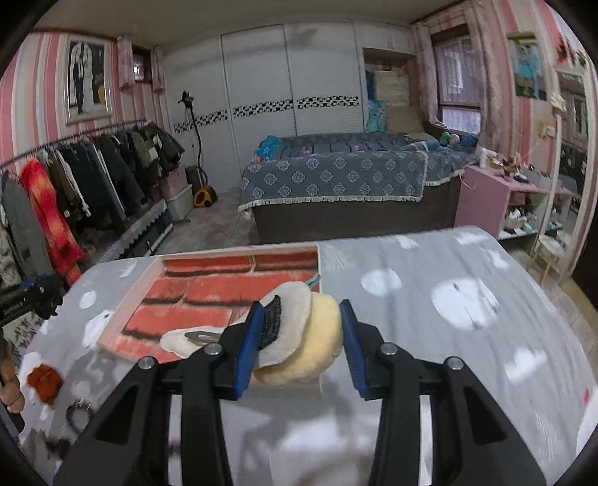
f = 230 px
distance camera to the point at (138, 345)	26.0 centimeters
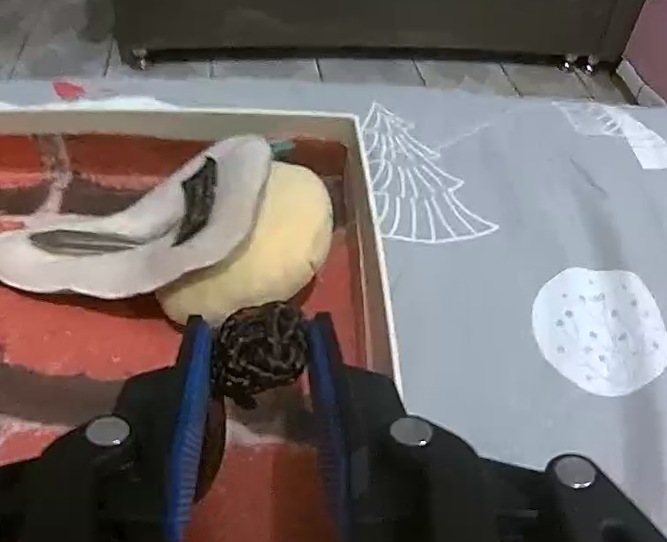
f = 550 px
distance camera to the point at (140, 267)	15.8 centimeters
